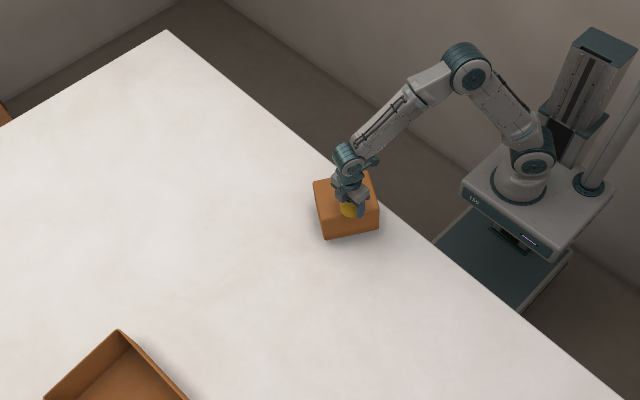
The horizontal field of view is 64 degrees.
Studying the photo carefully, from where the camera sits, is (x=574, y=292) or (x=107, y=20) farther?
(x=107, y=20)

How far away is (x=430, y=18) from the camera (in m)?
2.12

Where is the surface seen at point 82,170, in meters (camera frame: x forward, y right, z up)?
(1.856, -0.861, 0.107)

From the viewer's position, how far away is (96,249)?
1.67m

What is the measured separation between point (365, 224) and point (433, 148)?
1.25 metres

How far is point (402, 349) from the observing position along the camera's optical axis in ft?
4.63

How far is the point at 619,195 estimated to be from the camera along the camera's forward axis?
1.94 meters

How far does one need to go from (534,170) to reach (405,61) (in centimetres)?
118.0

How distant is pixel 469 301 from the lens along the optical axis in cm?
147.0

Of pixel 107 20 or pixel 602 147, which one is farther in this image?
pixel 107 20

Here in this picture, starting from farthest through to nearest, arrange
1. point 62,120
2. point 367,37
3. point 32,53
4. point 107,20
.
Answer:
1. point 107,20
2. point 32,53
3. point 367,37
4. point 62,120

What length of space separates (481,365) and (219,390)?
2.329 ft

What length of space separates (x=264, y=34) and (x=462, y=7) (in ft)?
5.42

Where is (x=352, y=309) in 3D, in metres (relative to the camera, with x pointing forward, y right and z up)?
(1.486, 0.094, -0.318)

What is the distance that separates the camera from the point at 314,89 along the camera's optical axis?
299.0 centimetres

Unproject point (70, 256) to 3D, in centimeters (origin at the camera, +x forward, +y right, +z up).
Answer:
(166.2, -81.0, -18.3)

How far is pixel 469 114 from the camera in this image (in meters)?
2.31

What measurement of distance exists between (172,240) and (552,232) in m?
1.16

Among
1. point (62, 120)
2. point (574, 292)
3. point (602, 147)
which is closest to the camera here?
point (602, 147)

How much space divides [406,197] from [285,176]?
942 millimetres

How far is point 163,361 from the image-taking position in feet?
4.75

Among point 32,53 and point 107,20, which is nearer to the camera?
point 32,53

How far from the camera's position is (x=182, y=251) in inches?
64.48
